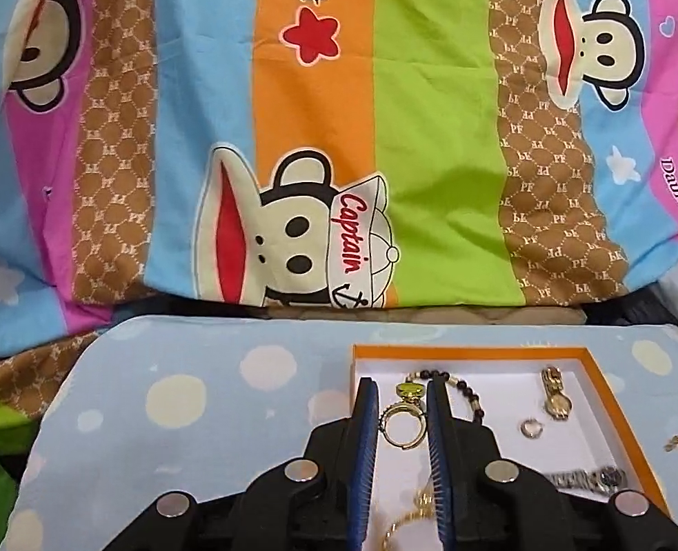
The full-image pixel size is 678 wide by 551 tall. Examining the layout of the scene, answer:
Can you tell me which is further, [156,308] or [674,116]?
[674,116]

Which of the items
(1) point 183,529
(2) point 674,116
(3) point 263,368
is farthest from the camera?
(2) point 674,116

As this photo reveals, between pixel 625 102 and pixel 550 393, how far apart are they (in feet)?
1.501

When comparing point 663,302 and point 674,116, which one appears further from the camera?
point 674,116

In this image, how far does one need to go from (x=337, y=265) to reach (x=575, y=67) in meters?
0.417

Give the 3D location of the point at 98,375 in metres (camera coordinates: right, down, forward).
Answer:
(-0.211, 0.084, 0.320)

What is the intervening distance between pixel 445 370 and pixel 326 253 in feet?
0.556

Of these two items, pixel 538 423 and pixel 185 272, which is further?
pixel 185 272

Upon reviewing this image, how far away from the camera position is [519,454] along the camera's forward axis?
0.270m

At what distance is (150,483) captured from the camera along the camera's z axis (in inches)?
9.65

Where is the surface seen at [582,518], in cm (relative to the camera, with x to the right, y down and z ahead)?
(4.3, 4.6, 6.0)

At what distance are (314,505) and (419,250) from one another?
409 millimetres

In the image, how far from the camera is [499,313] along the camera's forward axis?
0.451m

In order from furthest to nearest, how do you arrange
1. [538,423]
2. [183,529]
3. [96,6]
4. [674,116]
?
[674,116] > [96,6] > [538,423] > [183,529]

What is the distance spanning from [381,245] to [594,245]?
0.248m

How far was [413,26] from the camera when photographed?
1.385 ft

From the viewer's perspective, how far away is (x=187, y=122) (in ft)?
1.286

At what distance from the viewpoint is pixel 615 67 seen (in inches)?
17.99

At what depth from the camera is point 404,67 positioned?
1.409 ft

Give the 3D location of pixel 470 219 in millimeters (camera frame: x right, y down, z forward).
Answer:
(148, -64, 463)

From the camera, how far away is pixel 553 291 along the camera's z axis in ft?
1.500

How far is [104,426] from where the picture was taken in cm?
27.8

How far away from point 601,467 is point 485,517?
27.3 cm
